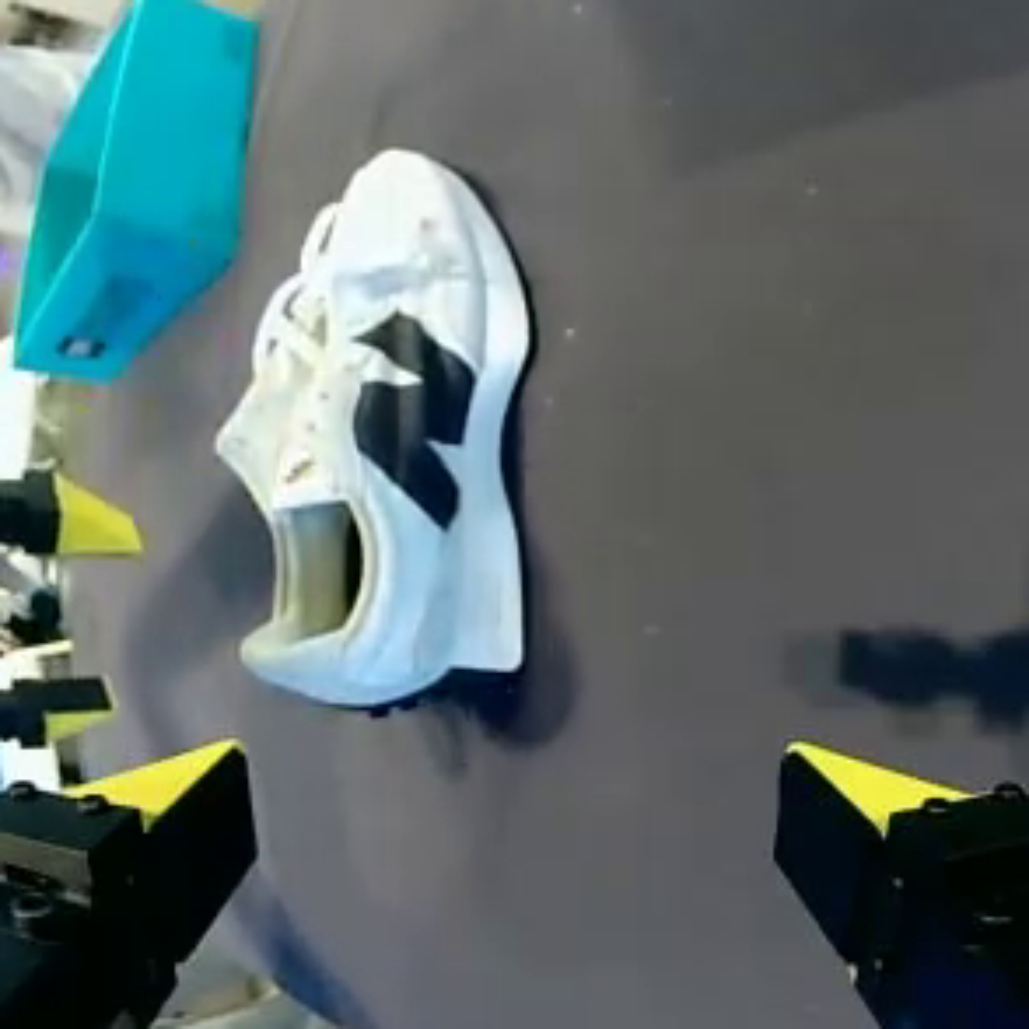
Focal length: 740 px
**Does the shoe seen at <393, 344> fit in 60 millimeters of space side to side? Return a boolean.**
False

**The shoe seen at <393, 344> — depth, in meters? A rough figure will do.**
Depth: 0.33 meters.

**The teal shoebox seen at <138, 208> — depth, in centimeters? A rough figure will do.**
Roughly 52 centimeters.

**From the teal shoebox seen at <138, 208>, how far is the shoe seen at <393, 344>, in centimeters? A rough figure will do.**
Roughly 36 centimeters in a straight line.

